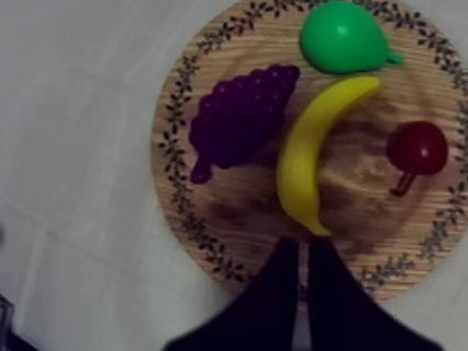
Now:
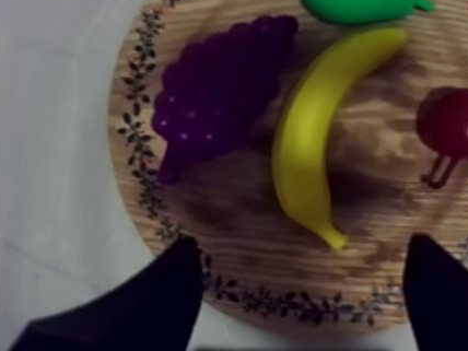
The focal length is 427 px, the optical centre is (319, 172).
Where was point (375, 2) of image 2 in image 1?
[356, 56]
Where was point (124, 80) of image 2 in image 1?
[166, 107]
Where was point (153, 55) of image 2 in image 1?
[190, 89]
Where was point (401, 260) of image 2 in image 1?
[374, 253]
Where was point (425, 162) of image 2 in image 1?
[393, 178]
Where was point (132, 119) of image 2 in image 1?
[171, 137]
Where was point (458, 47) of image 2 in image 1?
[421, 91]
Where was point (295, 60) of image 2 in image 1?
[297, 99]
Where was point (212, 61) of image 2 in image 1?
[236, 95]
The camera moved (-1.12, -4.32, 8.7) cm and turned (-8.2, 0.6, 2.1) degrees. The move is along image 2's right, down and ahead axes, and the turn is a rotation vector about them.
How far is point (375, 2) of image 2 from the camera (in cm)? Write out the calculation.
Match in image 1: (356, 56)
Lens distortion: too large to triangulate
Depth by eye ≈ 24.0 cm
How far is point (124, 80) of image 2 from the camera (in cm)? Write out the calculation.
Match in image 1: (166, 107)
Lens distortion: too large to triangulate
Depth by eye ≈ 27.6 cm
